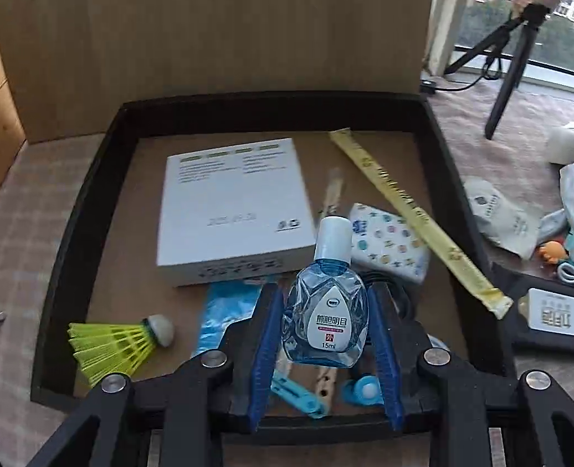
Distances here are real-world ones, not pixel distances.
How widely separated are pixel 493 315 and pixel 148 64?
40.9cm

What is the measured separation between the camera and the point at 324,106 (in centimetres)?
34.1

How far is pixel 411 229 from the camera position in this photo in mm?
262

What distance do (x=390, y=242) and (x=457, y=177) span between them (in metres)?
0.090

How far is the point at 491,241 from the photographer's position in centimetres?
28.4

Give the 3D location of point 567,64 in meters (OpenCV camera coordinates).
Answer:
(0.531, -0.317, 0.423)

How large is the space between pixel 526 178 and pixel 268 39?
33.4 centimetres

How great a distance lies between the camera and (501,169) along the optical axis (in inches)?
13.15

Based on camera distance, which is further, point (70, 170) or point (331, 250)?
point (70, 170)

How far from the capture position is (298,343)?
110 millimetres

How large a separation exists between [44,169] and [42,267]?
0.151 meters

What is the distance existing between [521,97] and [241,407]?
568 mm

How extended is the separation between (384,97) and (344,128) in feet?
0.190

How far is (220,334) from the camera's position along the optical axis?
9.70 inches

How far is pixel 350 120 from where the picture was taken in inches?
13.91

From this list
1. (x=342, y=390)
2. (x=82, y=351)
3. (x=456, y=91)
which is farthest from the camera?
(x=456, y=91)

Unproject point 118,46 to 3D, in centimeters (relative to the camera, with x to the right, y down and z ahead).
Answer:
(-19.6, -20.1, 30.6)

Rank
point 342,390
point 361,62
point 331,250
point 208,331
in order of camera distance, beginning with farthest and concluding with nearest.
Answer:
1. point 361,62
2. point 208,331
3. point 342,390
4. point 331,250

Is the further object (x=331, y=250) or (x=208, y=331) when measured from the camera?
(x=208, y=331)

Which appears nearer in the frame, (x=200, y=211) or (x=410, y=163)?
(x=200, y=211)

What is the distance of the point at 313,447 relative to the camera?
0.682 ft

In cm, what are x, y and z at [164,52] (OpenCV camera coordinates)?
(-13.9, -19.1, 31.5)

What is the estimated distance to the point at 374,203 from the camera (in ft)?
1.019
